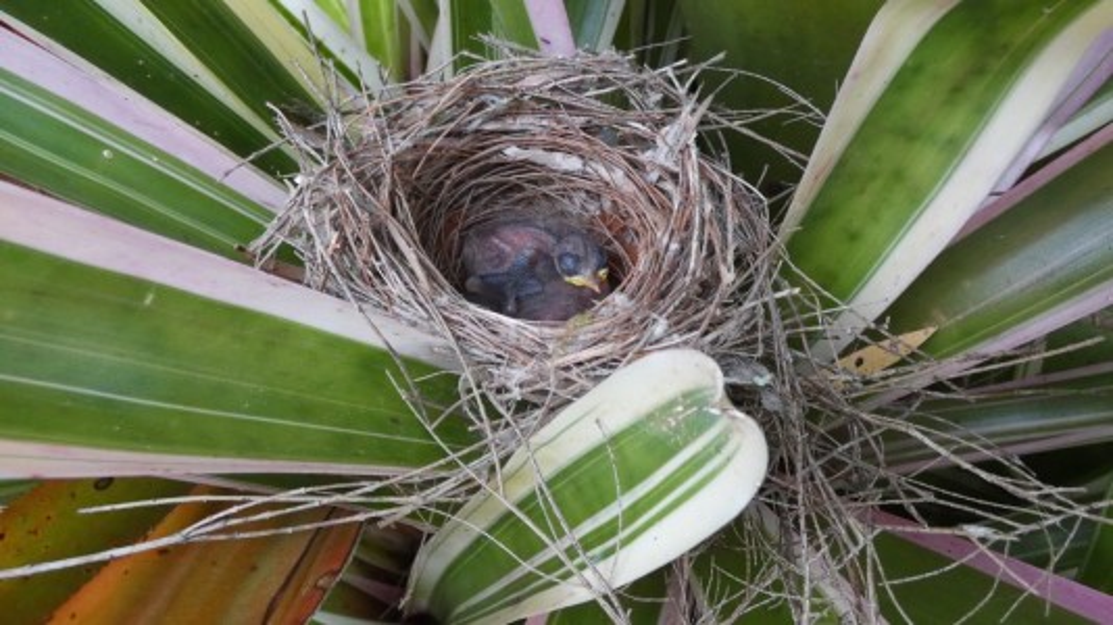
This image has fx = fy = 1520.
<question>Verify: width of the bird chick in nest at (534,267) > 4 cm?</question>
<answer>no</answer>
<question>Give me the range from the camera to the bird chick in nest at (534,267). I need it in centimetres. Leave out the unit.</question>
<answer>40.5</answer>
